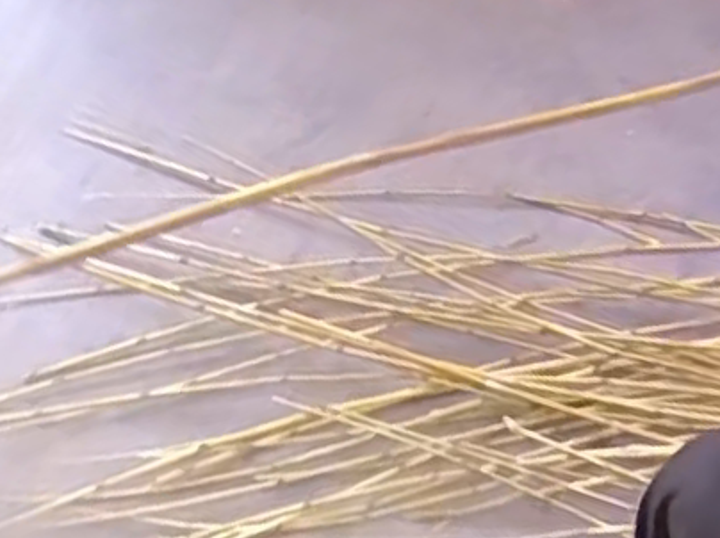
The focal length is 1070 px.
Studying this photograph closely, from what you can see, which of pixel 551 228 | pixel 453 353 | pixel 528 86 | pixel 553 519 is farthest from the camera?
pixel 528 86

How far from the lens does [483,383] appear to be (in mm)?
1130

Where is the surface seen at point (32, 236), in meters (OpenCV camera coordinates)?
(-0.396, -0.043, 1.348)

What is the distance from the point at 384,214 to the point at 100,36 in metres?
0.566

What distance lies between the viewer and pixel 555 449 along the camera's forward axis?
108.2 cm

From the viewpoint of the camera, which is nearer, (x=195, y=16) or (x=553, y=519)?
(x=553, y=519)

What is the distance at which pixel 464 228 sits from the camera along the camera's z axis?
1370 mm

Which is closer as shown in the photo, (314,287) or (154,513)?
(154,513)

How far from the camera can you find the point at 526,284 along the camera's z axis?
124.0 cm

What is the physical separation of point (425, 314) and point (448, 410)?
0.122 meters

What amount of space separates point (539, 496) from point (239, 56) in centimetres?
88.2

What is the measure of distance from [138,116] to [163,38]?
19.3 cm

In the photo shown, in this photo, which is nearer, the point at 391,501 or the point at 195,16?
the point at 391,501

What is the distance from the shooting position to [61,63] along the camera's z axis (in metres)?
1.571

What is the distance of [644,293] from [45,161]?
78.8 centimetres

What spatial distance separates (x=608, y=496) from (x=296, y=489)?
29.9 centimetres

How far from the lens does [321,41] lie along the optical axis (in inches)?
65.97

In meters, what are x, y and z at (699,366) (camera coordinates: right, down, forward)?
(0.363, 0.104, 1.140)

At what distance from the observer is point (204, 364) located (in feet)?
3.817

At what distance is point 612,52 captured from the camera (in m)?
1.658

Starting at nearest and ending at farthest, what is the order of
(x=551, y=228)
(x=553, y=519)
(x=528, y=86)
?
(x=553, y=519), (x=551, y=228), (x=528, y=86)

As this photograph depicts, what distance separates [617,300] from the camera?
1.234 meters

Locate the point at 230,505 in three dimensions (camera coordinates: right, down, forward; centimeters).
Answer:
(-12.0, 22.1, 106.5)
